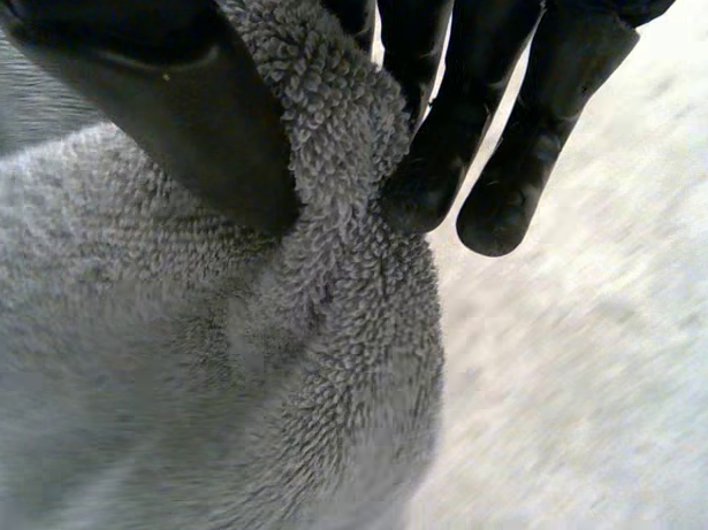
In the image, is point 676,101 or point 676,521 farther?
point 676,101

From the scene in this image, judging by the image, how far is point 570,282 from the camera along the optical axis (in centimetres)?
57.7

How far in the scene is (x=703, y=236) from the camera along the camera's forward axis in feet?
1.777

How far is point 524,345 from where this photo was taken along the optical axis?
57.5 cm

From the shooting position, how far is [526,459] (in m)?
0.542

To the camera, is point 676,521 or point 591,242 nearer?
point 676,521

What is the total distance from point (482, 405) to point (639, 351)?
0.636 ft

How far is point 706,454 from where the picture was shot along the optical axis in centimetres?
49.1

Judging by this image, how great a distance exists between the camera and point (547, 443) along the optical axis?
21.27 inches

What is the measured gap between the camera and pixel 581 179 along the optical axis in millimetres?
603

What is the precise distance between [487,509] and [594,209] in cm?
39.9

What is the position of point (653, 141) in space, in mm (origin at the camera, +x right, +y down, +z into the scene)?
(391, -161, 587)

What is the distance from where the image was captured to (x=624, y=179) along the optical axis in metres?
0.587

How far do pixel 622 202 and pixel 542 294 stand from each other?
157 millimetres

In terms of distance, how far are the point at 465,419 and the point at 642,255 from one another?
0.299 meters

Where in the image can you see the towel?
(196, 367)

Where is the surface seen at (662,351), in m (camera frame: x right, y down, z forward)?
(0.359, 0.101, 0.527)
